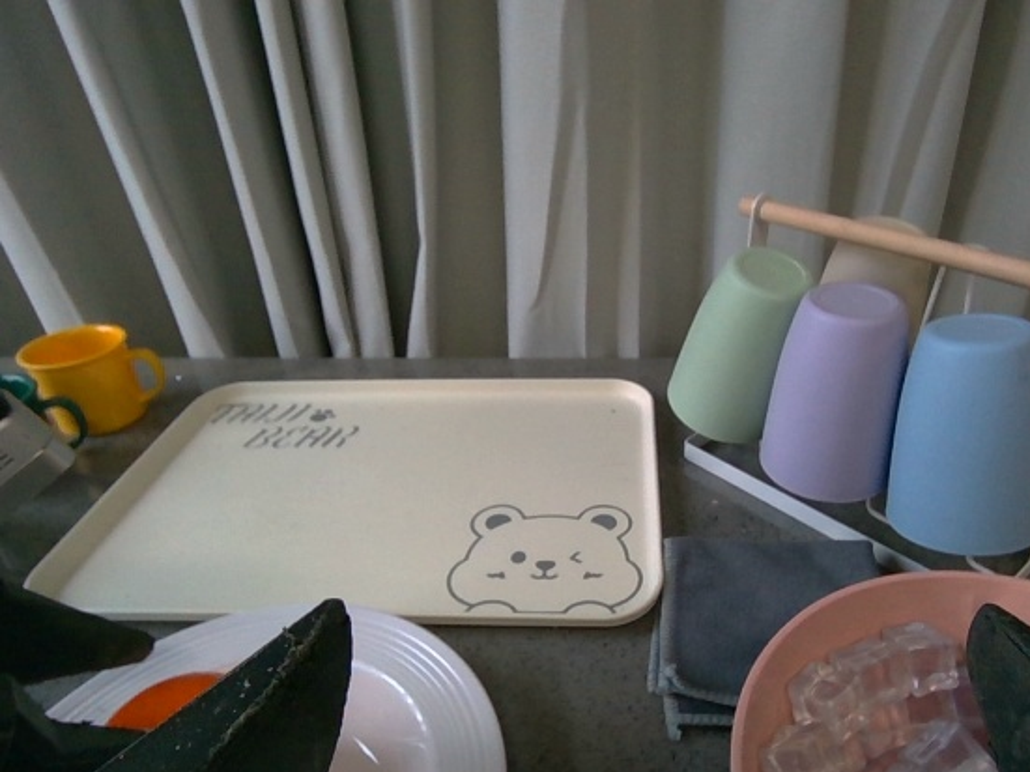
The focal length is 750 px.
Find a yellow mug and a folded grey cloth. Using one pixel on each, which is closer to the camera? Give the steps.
Yellow mug: at (85, 374), depth ≈ 56.5 cm
Folded grey cloth: at (748, 599), depth ≈ 40.5 cm
Depths: 40.5 < 56.5
Closer: folded grey cloth
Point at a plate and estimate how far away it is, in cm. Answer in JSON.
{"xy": [440, 750], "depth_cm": 32.2}
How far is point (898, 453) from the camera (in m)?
0.383
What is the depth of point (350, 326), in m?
0.688
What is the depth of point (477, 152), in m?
0.599
